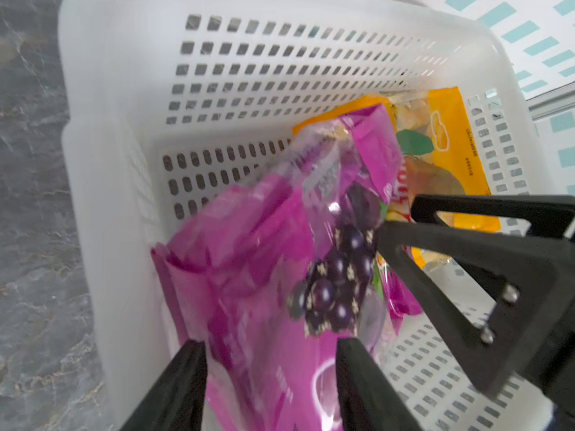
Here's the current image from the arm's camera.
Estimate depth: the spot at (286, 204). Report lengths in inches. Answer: Around 5.0 in
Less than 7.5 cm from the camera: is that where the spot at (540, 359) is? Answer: No
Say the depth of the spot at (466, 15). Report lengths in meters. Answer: Around 0.332 m
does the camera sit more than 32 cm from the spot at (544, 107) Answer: Yes
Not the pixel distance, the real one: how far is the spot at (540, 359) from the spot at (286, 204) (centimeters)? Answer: Around 11.4 cm
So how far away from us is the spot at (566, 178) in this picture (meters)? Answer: Around 0.557 m
